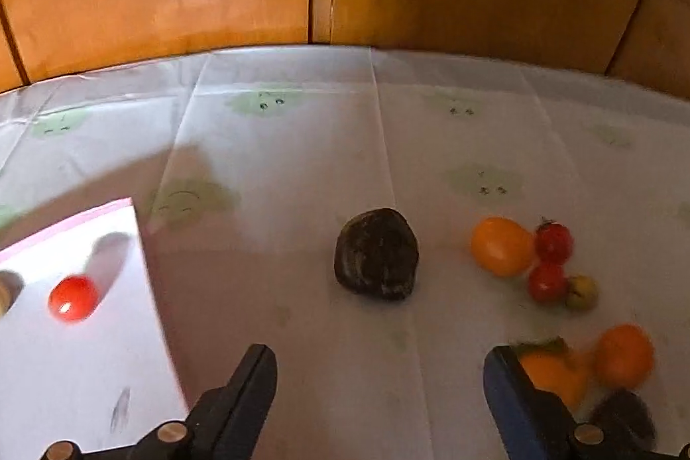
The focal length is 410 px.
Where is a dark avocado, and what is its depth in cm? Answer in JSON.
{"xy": [376, 253], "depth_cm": 21.6}
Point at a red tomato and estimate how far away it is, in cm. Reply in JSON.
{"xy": [73, 298], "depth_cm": 17.8}
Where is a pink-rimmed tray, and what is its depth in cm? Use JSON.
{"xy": [50, 411], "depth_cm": 15.5}
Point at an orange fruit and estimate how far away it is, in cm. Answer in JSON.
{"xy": [501, 246], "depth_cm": 23.6}
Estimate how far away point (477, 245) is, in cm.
24.3
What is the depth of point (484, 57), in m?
0.44
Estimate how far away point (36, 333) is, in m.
0.18
